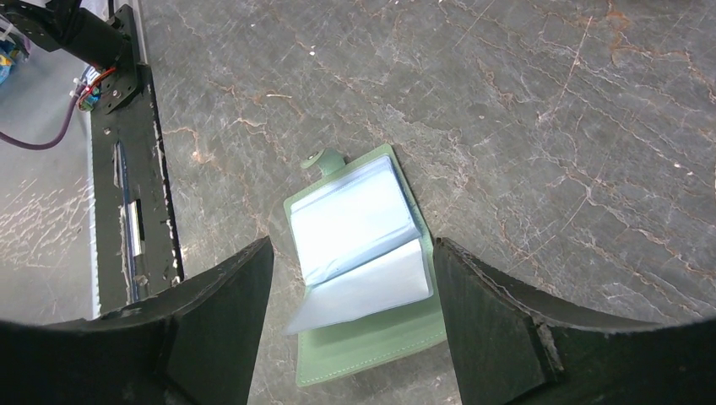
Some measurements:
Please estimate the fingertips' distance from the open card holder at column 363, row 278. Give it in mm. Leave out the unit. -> 106
